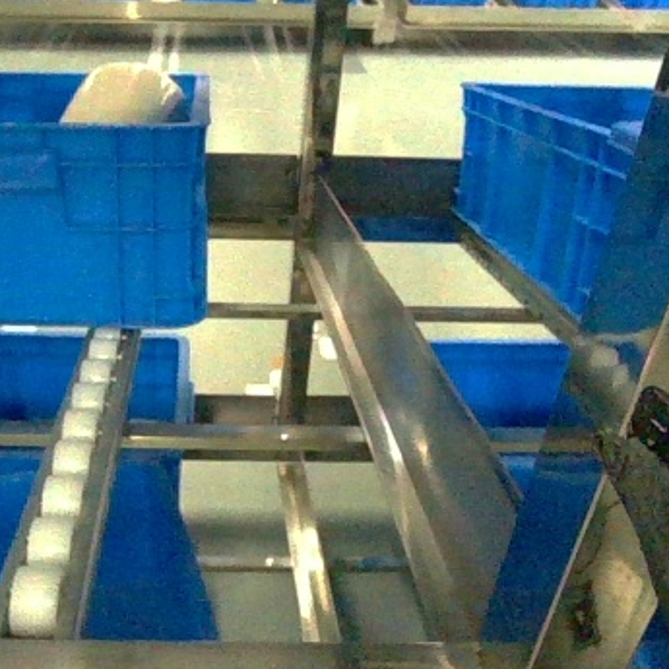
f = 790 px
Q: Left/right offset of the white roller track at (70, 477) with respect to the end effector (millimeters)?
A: Roughly 100 millimeters left.
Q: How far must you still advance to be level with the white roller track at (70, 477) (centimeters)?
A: Approx. 24.7 centimeters.
